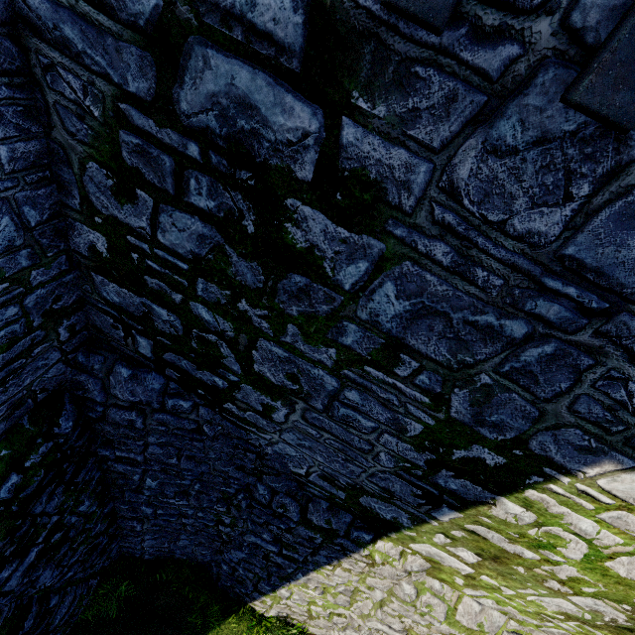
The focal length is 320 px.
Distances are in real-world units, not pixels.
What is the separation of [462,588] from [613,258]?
700cm

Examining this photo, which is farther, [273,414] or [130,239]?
[273,414]

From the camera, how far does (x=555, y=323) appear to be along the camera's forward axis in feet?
7.66

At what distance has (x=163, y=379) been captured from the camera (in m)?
5.00

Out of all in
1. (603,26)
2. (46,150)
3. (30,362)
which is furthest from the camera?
(30,362)

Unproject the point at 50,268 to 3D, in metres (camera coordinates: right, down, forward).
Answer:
(-3.10, -0.57, 3.68)

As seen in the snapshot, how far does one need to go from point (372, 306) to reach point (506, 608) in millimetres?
7074

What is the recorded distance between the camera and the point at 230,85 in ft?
6.93

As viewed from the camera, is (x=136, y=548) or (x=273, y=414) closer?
(x=273, y=414)

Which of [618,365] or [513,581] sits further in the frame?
[513,581]

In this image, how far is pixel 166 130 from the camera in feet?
8.09

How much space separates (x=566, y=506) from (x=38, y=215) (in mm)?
6462

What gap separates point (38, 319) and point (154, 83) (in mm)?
3261

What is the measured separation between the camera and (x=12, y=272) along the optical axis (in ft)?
10.8

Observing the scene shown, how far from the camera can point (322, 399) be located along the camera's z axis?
391cm

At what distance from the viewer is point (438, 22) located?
146cm

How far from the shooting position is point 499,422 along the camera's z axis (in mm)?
3123

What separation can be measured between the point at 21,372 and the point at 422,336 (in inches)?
194

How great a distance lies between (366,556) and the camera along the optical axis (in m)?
6.19

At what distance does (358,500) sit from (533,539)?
244 cm

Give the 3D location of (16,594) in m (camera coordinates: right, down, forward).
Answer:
(-5.01, 4.61, 5.28)

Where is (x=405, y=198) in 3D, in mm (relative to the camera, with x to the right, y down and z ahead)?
(600, -810, 2168)

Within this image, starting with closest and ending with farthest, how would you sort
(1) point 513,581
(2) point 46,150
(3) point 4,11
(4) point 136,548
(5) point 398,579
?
(3) point 4,11
(2) point 46,150
(1) point 513,581
(5) point 398,579
(4) point 136,548
